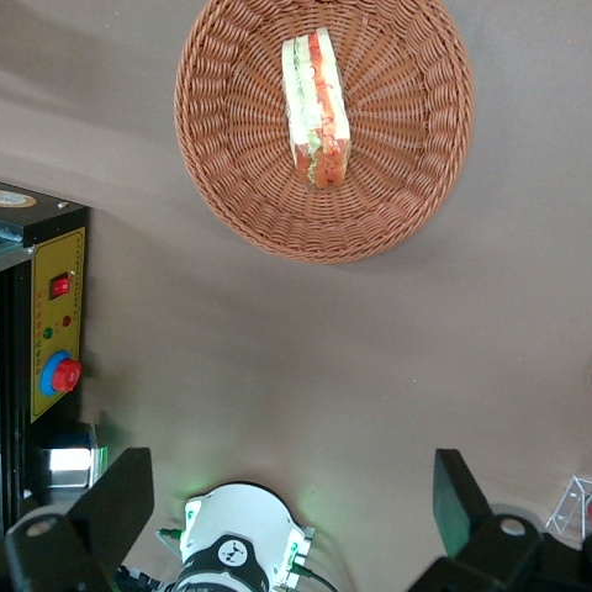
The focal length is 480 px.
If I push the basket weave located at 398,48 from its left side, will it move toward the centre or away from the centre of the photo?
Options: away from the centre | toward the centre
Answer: away from the centre
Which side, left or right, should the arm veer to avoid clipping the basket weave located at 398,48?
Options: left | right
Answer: left
